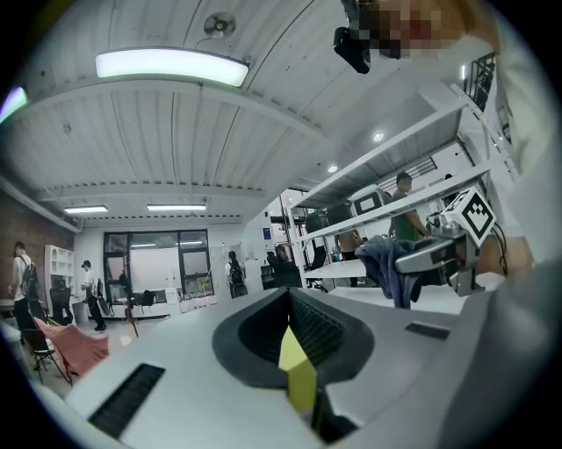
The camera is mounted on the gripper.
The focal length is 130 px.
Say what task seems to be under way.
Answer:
Handling a piece of fabric with grippers.
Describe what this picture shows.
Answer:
A fisheye view from a gripper shows a bright white workshop-like room with shelving, several people in the background, and another gripper device holding a dark bluish-grey cloth on the right.
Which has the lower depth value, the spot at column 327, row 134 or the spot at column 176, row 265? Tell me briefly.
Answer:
The spot at column 327, row 134, it seems.
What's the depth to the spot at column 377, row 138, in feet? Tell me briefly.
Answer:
Roughly 14.0 ft.
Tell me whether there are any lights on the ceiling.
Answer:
Yes, there are lights on the ceiling.
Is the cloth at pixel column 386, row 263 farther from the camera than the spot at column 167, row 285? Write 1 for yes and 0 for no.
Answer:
0
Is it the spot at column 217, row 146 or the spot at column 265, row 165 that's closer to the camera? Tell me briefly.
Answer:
The spot at column 217, row 146 sits closer.
